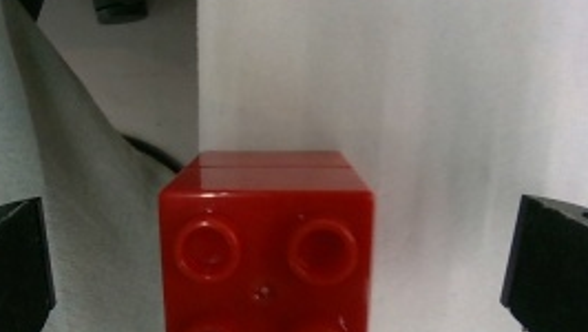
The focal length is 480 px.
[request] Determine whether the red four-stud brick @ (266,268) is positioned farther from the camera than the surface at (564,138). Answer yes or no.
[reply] No
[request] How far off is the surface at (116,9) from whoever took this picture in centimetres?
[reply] Around 51.8 cm
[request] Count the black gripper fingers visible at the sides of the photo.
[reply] Two gripper fingers.
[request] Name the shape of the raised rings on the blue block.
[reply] They're round, but the block is red.
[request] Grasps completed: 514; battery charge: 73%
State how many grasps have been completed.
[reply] 514 grasps have been completed.
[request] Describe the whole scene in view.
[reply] A glossy red plastic block with round raised rings on its face sits between two black gripper fingers. Behind it is a pale, whitish surface, with draped grey fabric on the left. A dark cable and a small black object are visible toward the upper left.
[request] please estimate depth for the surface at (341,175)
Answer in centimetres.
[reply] Around 8.0 cm
